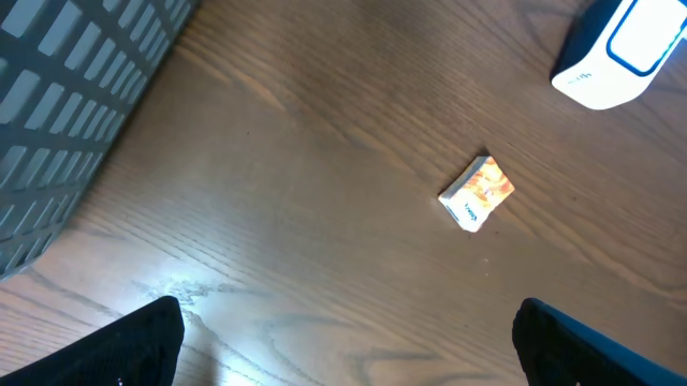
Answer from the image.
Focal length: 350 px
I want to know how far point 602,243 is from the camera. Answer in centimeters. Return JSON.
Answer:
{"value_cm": 46.7}
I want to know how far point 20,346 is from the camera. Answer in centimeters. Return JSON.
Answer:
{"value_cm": 31.6}
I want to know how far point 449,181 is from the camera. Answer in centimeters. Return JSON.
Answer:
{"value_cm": 41.1}
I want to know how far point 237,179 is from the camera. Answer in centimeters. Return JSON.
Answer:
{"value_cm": 35.6}
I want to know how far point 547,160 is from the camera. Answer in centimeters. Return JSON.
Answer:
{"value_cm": 44.3}
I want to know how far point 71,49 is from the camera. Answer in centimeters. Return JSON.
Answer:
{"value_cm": 22.6}
